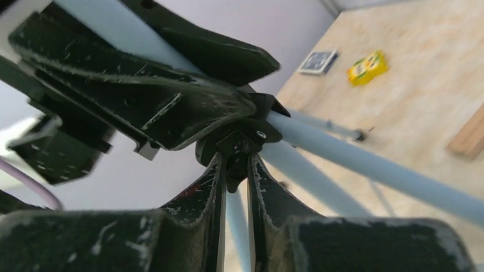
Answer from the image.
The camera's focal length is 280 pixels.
Input: Estimate the straight-line distance from the gripper tips to the tripod leg near <456, 200>.
a. 7.4 centimetres
b. 11.2 centimetres
Output: b
